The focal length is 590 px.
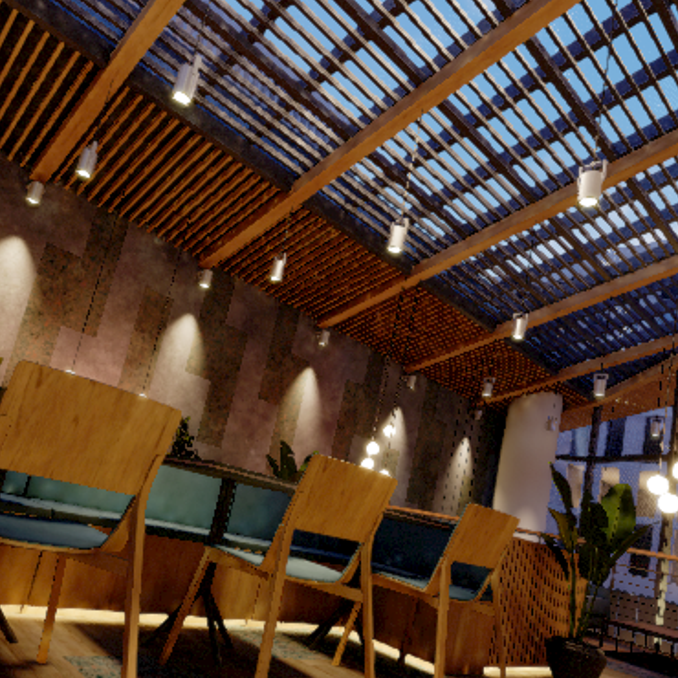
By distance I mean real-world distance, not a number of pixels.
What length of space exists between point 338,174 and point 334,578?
643cm

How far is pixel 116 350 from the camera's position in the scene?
8215mm

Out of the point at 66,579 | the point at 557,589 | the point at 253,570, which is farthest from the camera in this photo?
the point at 557,589

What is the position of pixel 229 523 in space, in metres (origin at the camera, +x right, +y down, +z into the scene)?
(-0.67, 1.13, 3.41)

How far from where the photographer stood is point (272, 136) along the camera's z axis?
7535mm

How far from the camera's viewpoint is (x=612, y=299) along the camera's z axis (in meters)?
11.4

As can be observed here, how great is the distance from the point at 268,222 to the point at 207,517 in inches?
232

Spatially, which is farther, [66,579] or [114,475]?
[66,579]

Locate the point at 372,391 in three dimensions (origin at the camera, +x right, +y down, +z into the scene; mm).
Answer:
(637, 1135, 12121)

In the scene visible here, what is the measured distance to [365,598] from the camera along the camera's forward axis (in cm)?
208

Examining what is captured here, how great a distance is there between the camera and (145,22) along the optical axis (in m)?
5.96

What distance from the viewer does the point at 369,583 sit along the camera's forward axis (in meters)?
2.10

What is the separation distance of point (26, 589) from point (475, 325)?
10.1 m

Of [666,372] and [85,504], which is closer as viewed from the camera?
[85,504]

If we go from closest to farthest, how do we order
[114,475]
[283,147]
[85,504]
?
[114,475]
[85,504]
[283,147]

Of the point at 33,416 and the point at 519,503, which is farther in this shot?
the point at 519,503

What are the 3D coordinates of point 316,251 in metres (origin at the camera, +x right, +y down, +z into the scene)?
(-0.41, -1.31, 9.43)

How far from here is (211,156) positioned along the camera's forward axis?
24.9 feet

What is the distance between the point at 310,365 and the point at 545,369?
540 cm

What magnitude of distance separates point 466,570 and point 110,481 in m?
2.66

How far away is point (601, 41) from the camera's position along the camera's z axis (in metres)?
6.81

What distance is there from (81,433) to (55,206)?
24.5ft

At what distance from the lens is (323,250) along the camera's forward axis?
9316mm
